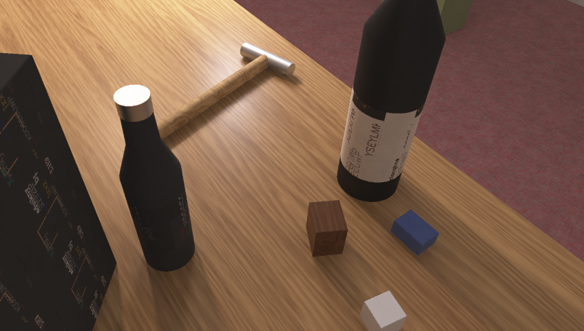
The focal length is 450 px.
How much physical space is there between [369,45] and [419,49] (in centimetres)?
5.2

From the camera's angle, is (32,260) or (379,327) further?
(379,327)

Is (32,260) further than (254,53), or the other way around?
(254,53)

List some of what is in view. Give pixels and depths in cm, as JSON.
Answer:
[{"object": "block", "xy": [383, 313], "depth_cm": 46.4}, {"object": "bottle", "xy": [153, 184], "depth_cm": 42.1}, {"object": "hammer", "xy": [226, 87], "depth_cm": 74.9}]

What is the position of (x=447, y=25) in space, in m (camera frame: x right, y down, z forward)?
(0.877, -0.787, 2.513)

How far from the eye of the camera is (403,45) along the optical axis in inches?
17.65

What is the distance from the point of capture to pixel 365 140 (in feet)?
1.78

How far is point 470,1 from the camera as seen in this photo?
8.218ft

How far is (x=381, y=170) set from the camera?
0.57m

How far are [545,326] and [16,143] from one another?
0.55 metres

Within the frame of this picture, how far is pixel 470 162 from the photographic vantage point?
1.82 metres

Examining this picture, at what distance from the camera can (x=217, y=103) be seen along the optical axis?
751 millimetres

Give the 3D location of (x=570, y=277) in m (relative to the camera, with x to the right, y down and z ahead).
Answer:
(0.342, 0.137, 0.546)

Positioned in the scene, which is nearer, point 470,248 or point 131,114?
point 131,114

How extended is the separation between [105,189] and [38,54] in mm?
390

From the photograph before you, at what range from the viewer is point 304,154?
675 millimetres

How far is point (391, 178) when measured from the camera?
0.59m

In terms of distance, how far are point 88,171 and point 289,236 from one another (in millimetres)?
301
